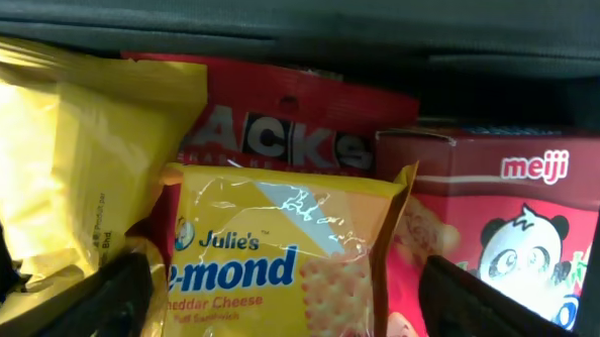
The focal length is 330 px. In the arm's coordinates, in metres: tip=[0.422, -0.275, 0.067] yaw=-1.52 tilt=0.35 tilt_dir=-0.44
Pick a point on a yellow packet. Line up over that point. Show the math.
Yellow packet: pixel (83, 118)
Spot straight below the gripper: (279, 272)
Offset right in the picture ≈ -0.049 m
Offset up in the picture ≈ 0.045 m
Picture right, in the arm's axes = (cos(yaw), sin(yaw)) = (cos(-1.52), sin(-1.52)) = (0.051, -0.999)
Picture up, in the arm's axes = (-sin(yaw), cos(yaw)) = (0.999, 0.051)
Move = offset right · picture right + offset up · picture up = -0.049 · (0.051, -0.999) + 0.045 · (0.999, 0.051) = (0.042, 0.051) m
Goal = tip + move = (0.422, -0.275) + (0.042, 0.051) = (0.464, -0.224) m
Length of the move = √(0.042² + 0.051²) = 0.066 m
Lined up before moving (within 0.02 m)? 0.066 ≥ 0.02, so no
